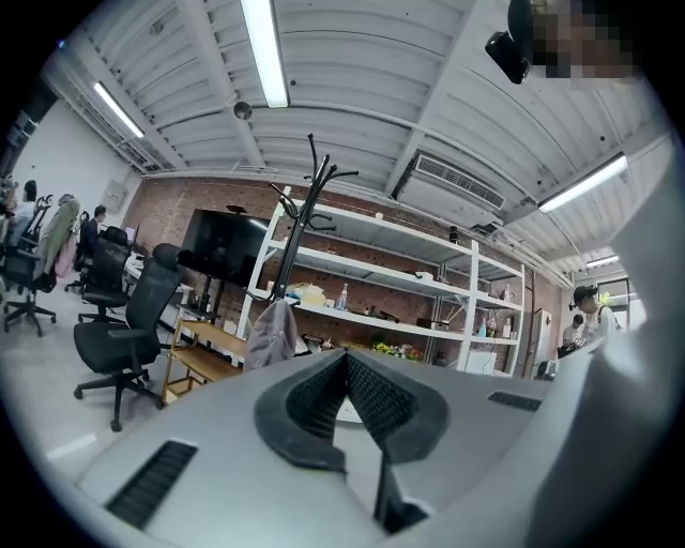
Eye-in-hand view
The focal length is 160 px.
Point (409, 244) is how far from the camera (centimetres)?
approximately 161.1 centimetres
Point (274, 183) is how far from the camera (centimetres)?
approximately 205.9 centimetres
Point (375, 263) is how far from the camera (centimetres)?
approximately 192.2 centimetres
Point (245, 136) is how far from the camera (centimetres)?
approximately 146.7 centimetres
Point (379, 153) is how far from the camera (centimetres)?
approximately 166.1 centimetres
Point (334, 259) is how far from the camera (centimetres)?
approximately 126.1 centimetres
